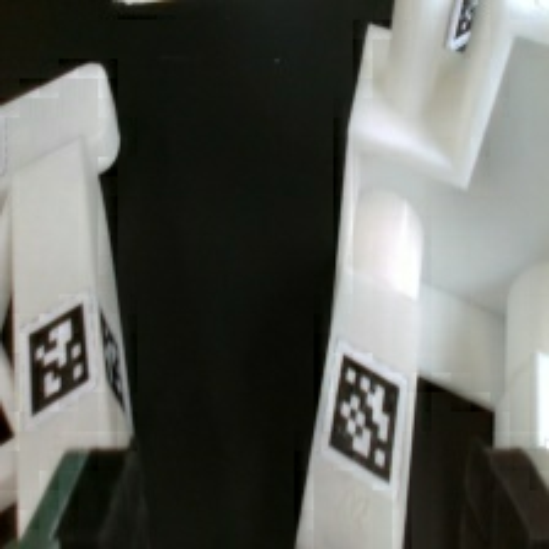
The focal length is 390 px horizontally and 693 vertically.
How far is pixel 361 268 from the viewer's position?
143 mm

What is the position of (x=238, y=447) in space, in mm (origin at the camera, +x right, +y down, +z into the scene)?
(-16, 40, 156)

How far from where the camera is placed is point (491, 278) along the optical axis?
0.16 meters

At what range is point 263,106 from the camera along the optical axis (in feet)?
0.72

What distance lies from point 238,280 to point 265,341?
0.02 m

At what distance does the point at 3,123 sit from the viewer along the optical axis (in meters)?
0.19

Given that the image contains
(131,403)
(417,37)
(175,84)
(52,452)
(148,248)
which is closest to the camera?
(417,37)

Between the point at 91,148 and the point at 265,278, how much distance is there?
0.09 m

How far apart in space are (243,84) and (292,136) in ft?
0.12

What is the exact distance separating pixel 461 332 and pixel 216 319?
0.352ft

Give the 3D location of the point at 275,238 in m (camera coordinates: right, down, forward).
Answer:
(-0.001, -0.009, 0.189)

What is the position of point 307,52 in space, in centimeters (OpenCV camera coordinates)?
(1.8, -7.4, 23.4)

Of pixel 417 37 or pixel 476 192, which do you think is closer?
pixel 417 37

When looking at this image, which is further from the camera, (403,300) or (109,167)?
(109,167)

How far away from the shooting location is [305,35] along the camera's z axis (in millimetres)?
239

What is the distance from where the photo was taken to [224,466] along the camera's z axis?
154 millimetres

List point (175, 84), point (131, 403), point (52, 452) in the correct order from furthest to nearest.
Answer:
1. point (175, 84)
2. point (131, 403)
3. point (52, 452)

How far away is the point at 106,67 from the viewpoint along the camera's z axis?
23.4 cm

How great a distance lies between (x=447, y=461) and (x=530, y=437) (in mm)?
32

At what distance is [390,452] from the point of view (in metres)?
0.12

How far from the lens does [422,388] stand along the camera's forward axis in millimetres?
162

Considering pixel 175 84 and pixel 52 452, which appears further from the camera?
pixel 175 84
